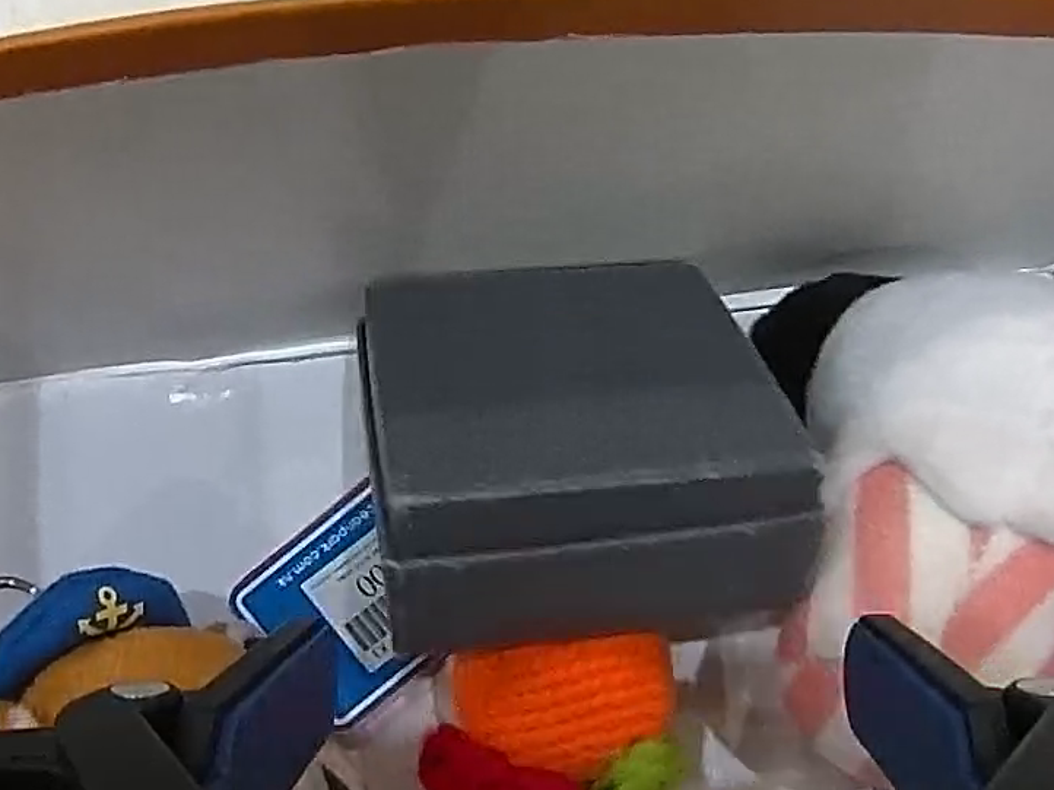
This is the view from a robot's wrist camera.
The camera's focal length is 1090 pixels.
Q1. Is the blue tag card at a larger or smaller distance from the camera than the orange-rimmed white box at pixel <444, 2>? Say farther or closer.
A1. farther

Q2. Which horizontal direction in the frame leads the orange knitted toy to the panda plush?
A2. right

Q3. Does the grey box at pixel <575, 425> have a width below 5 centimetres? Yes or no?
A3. no

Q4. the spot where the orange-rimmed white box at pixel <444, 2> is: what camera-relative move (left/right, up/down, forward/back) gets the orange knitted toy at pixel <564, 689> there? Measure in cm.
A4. 1.5 to the left, 10.1 up, 4.1 back

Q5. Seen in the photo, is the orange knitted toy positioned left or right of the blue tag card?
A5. right

